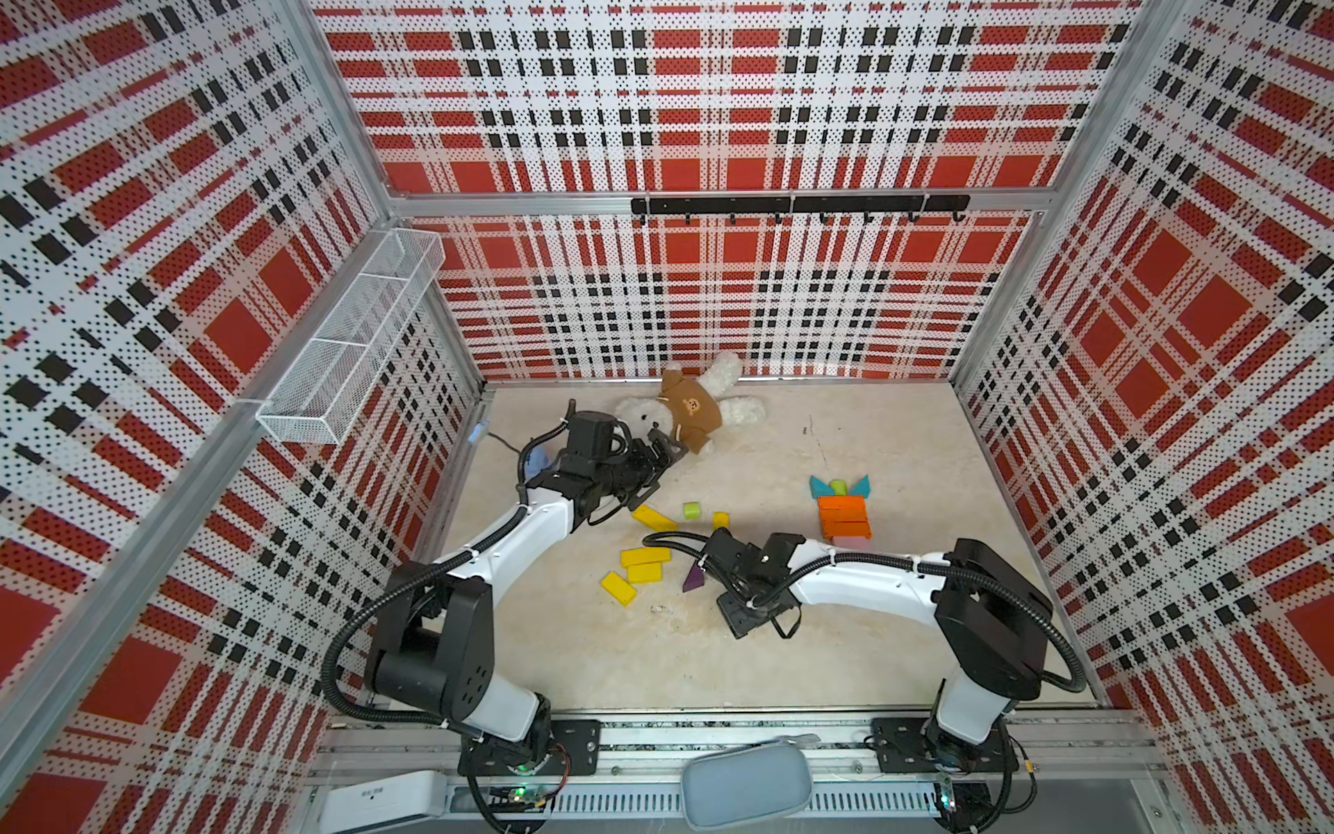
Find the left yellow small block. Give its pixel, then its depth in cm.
(620, 589), 90.6 cm
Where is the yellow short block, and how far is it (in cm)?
(638, 573), 91.5 cm
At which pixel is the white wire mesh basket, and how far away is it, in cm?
(319, 402), 69.3 cm
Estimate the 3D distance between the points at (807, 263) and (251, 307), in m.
0.907
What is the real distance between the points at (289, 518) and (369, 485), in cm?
17.7
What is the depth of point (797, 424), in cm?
115.5
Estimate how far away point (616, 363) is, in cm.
126.3
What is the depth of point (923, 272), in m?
1.051
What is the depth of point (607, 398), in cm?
121.3
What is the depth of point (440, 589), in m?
0.478
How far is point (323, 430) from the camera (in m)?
0.631
